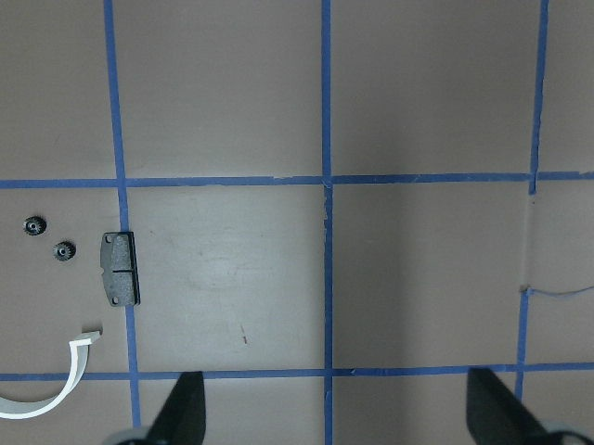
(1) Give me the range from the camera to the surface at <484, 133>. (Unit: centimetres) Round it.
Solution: 50 centimetres
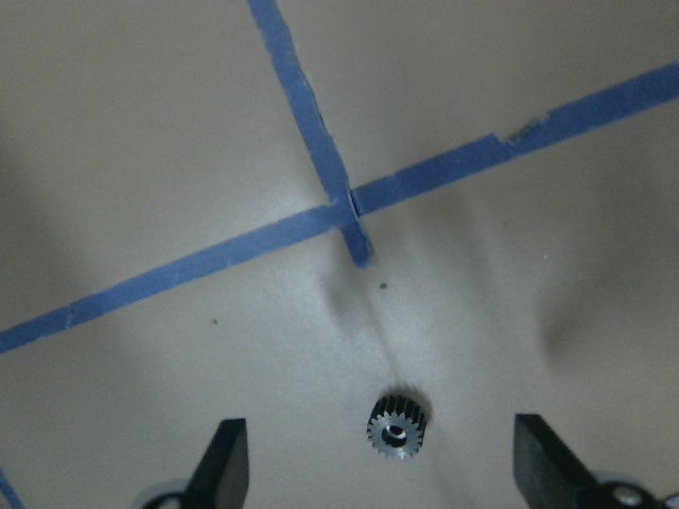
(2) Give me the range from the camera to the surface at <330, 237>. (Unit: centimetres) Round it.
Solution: 18 centimetres
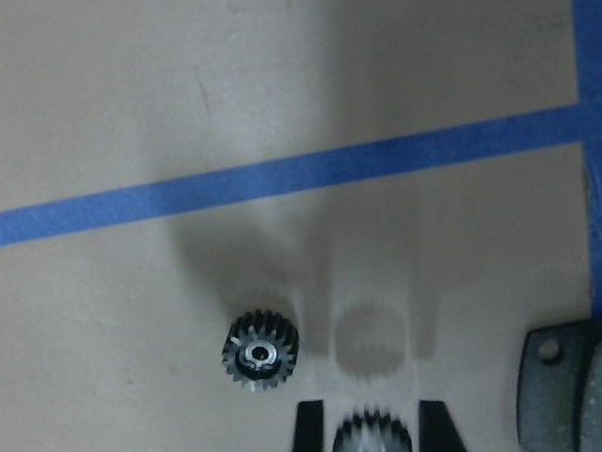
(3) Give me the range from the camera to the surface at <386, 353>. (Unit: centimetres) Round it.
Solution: 17 centimetres
